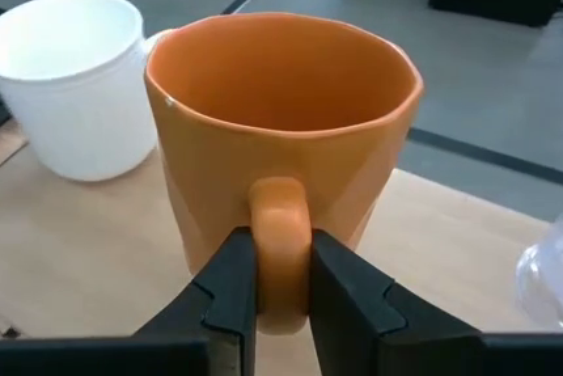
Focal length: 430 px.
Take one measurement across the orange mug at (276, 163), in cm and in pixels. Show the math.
Physical size ≈ 7.3 cm
Edges: (151, 104), (371, 208)
Size in pixels = √((371 − 151)² + (208 − 104)²) = 243 px
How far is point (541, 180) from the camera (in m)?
1.45
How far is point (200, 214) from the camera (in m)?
0.12
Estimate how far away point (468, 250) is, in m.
0.24
